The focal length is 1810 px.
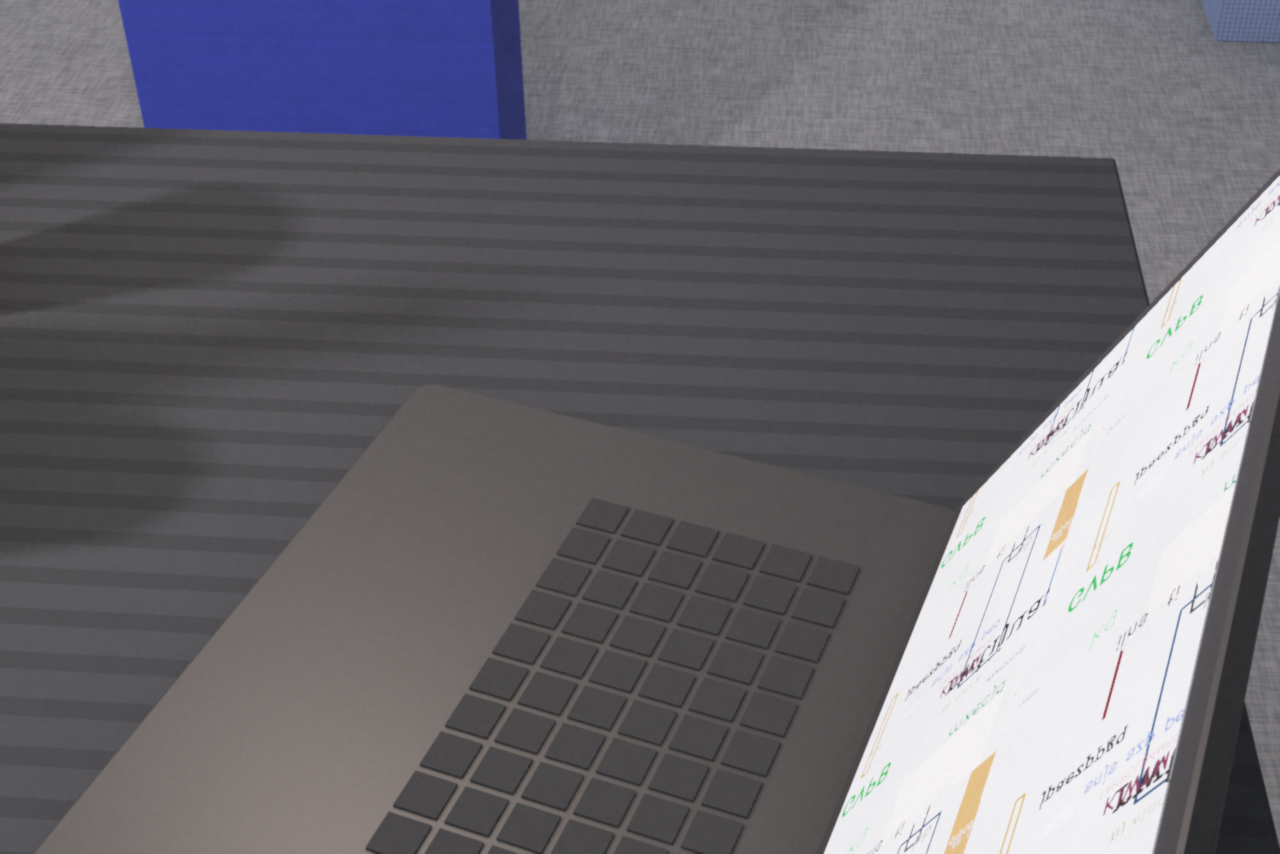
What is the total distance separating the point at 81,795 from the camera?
60.7 centimetres

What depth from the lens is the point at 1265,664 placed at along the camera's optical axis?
1869mm

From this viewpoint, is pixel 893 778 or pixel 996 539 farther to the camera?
pixel 996 539

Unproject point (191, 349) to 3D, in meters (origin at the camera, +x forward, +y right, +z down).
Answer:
(0.827, -0.205, -0.035)

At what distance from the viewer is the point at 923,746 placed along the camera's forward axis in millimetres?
544

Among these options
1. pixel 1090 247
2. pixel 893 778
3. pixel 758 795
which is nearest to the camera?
pixel 893 778

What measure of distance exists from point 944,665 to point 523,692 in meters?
0.152

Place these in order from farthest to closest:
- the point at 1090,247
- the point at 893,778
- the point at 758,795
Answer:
the point at 1090,247, the point at 758,795, the point at 893,778

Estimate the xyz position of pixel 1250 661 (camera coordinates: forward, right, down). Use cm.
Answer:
(38.3, 12.9, 5.0)

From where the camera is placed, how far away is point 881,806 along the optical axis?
54.5 centimetres

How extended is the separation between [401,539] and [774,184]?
329mm

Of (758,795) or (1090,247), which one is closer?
(758,795)

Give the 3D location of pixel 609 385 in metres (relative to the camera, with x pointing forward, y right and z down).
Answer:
(0.802, -0.014, -0.018)

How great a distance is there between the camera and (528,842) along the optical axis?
0.587m

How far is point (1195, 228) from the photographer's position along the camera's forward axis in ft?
8.296

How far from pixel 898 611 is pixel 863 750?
0.246ft

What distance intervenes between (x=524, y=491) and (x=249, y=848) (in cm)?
19.5

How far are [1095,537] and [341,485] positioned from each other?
0.331 m

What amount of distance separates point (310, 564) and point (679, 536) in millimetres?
143

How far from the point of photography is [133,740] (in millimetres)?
625

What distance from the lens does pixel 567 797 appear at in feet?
1.974

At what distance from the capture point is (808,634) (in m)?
0.660

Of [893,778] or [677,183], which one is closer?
[893,778]
